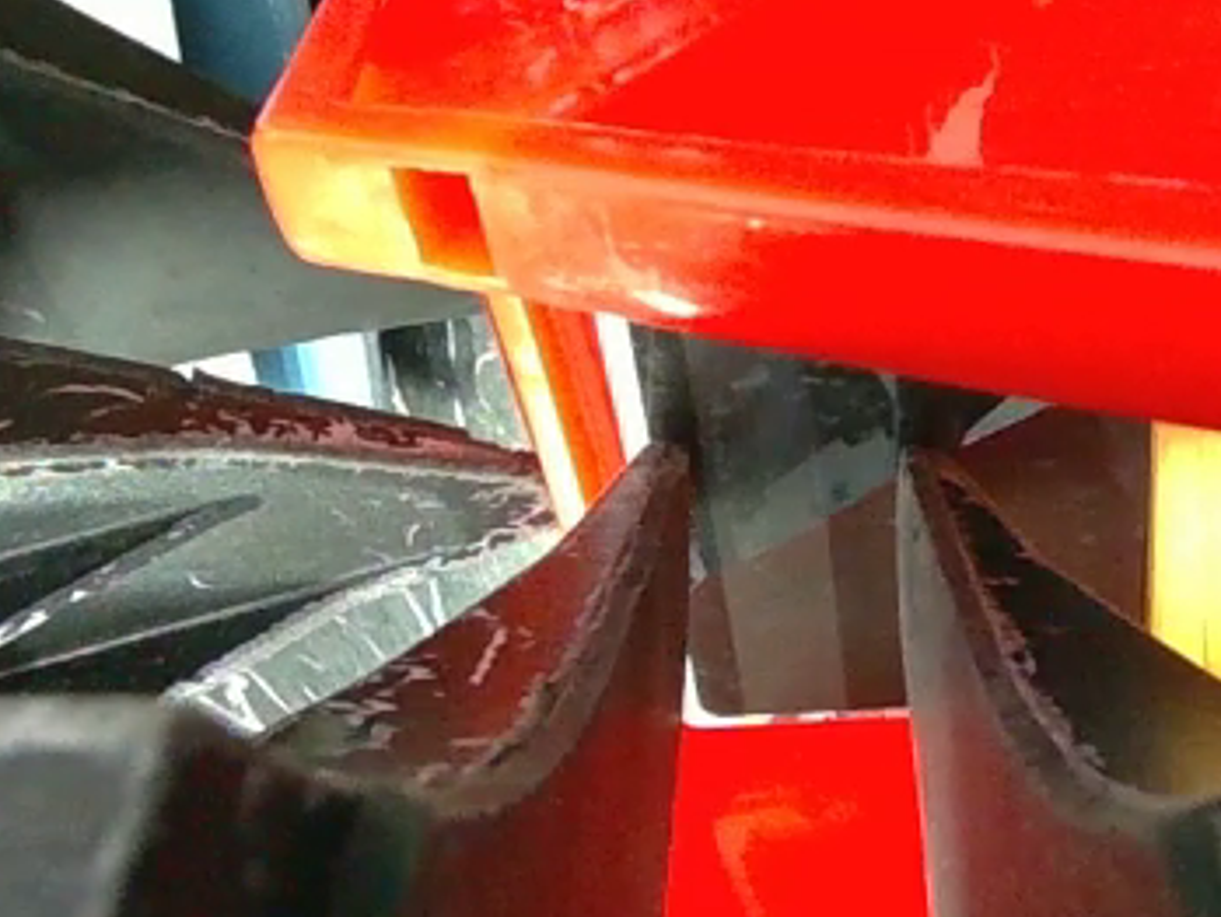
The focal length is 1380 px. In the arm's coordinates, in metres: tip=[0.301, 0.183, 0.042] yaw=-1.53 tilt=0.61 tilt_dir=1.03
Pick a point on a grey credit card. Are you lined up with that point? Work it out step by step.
Grey credit card: at (795, 600)
Spot straight below the gripper: (798, 483)
Offset right in the picture ≈ 0.000 m
Offset up in the picture ≈ -0.017 m
Picture right, in the arm's axes = (cos(yaw), sin(yaw)) = (cos(-1.53), sin(-1.53)) = (0.041, -0.999)
Picture up, in the arm's axes = (-sin(yaw), cos(yaw)) = (0.999, 0.041)
Move = offset right × picture right + offset up × picture up = 0.000 × (0.041, -0.999) + (-0.017) × (0.999, 0.041) = (-0.017, -0.001) m
Target = tip + move = (0.301, 0.183) + (-0.017, -0.001) = (0.284, 0.182) m
Distance to move = √((-0.017)² + (-0.001)²) = 0.017 m
Lined up (within 0.02 m)? 0.017 < 0.02, so yes
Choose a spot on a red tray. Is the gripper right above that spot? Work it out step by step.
Red tray: at (1152, 201)
Spot straight below the gripper: (798, 483)
Offset right in the picture ≈ 0.047 m
Offset up in the picture ≈ 0.066 m
Picture right, in the arm's axes = (cos(yaw), sin(yaw)) = (cos(-1.53), sin(-1.53)) = (0.041, -0.999)
Picture up, in the arm's axes = (-sin(yaw), cos(yaw)) = (0.999, 0.041)
Move = offset right × picture right + offset up × picture up = 0.047 × (0.041, -0.999) + 0.066 × (0.999, 0.041) = (0.068, -0.044) m
Target = tip + move = (0.301, 0.183) + (0.068, -0.044) = (0.369, 0.139) m
Distance to move = √(0.068² + (-0.044)²) = 0.081 m
Lined up (within 0.02 m)? 0.081 ≥ 0.02, so no
